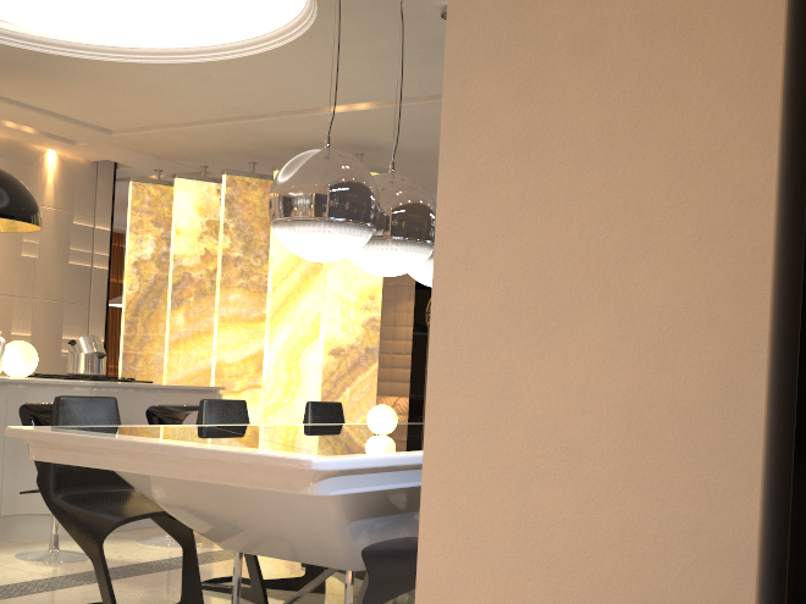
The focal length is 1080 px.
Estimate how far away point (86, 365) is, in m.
6.955
